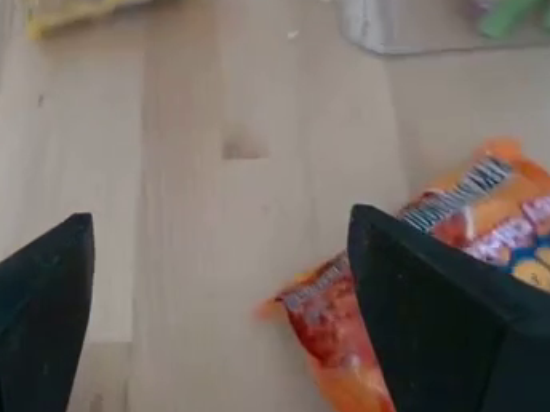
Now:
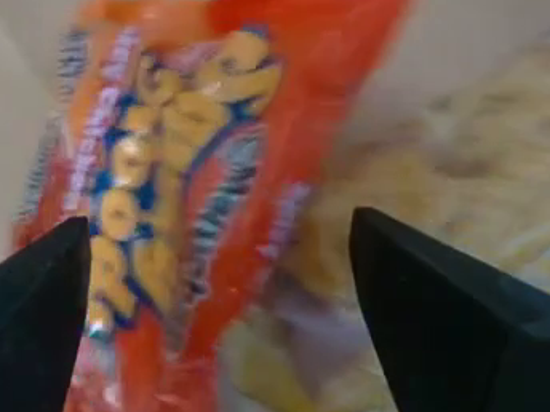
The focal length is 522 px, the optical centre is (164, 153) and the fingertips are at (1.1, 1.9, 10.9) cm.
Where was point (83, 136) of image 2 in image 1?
[490, 233]
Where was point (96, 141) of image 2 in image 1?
[502, 245]
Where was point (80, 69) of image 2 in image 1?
[492, 186]
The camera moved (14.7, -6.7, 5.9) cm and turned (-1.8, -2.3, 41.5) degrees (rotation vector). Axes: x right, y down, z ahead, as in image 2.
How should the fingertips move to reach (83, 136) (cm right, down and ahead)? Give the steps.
In image 1: (490, 233)
Lens distortion: small
Corrected for the turn = (490, 233) rotated by (1.8, 2.3, -41.5) degrees = (484, -30)
Disparity in x = 484 - 83 = 401 px
Pixels from centre = 484 - 164 = 320 px
Depth = (focal length × move right - pixels from centre × move ahead) / disparity = (522 × 14.7 - 320 × 5.9) / 401 = (7673.4 - 1888) / 401 = 5785.4 / 401 = 14.4 cm
Right of the camera = (x - centre x) × depth / focal length = (83 - 164) × 14.4 / 522 = -2.2 cm
Down from the camera = (y - centre y) × depth / focal length = (136 - 153) × 14.4 / 522 = -0.5 cm
From the fingertips = (right, down, depth) - fingertips = (-2.2, -0.5, 14.4) - (1.1, 1.9, 10.9) = (-3.3, -2.4, 3.5) cm
If I closed now, would that point be between the fingertips? no
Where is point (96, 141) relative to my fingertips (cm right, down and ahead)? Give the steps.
In image 1: (502, 245)
Lens distortion: small
Corrected for the turn = (502, 245) rotated by (1.8, 2.3, -41.5) degrees = (501, -29)
Disparity in x = 501 - 96 = 405 px
Pixels from centre = 501 - 164 = 337 px
Depth = (focal length × move right - pixels from centre × move ahead) / disparity = (522 × 14.7 - 337 × 5.9) / 405 = (7673.4 - 1988.3) / 405 = 5685.1 / 405 = 14.0 cm
Right of the camera = (x - centre x) × depth / focal length = (96 - 164) × 14.0 / 522 = -1.8 cm
Down from the camera = (y - centre y) × depth / focal length = (141 - 153) × 14.0 / 522 = -0.3 cm
From the fingertips = (right, down, depth) - fingertips = (-1.8, -0.3, 14.0) - (1.1, 1.9, 10.9) = (-2.9, -2.2, 3.1) cm
If I closed now, would that point be between the fingertips? no
